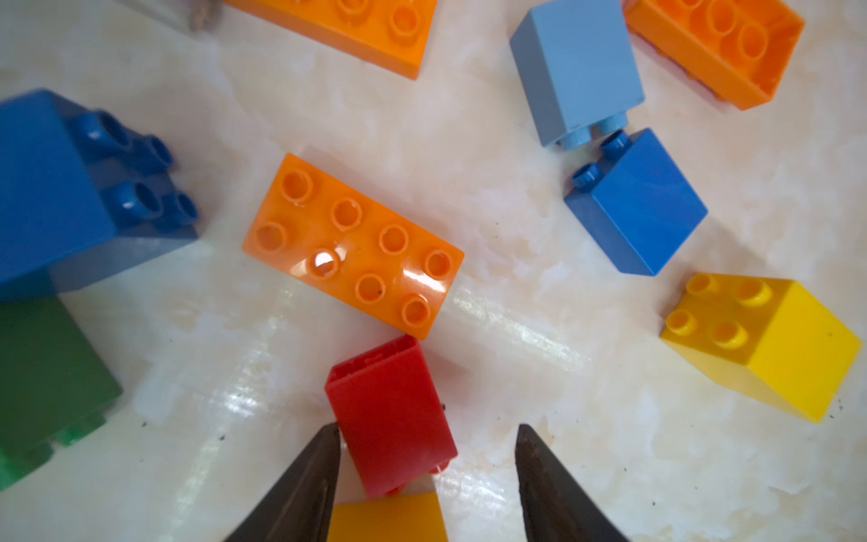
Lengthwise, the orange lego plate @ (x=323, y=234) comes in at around 6 centimeters.
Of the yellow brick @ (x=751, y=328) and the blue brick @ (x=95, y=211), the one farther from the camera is the yellow brick.
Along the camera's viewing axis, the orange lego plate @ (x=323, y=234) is 9 centimeters out.
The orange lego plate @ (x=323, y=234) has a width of 3 centimeters.
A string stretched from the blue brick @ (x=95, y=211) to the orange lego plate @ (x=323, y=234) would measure 5 centimeters.
